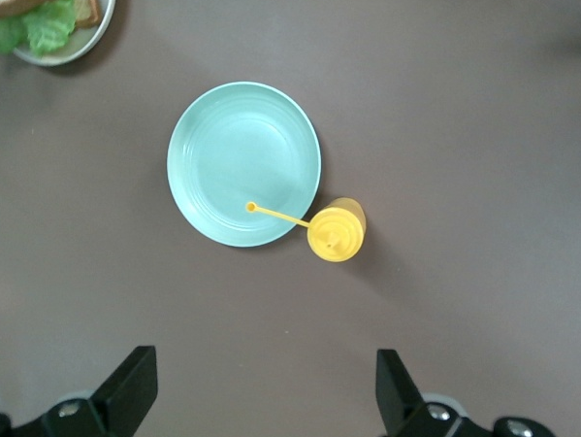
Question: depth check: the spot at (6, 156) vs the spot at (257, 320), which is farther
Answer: The spot at (6, 156).

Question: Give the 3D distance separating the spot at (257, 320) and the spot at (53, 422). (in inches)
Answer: 16.0 inches.

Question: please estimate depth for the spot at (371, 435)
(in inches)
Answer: 18.6 inches.

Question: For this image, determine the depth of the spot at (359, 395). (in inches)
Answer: 18.6 inches.

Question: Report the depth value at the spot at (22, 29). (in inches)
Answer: 19.7 inches.

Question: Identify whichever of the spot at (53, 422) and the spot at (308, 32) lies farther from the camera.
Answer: The spot at (308, 32).

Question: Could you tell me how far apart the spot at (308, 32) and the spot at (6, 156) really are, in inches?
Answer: 19.3 inches.

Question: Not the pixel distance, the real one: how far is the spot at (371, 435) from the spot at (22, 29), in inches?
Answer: 27.6 inches.

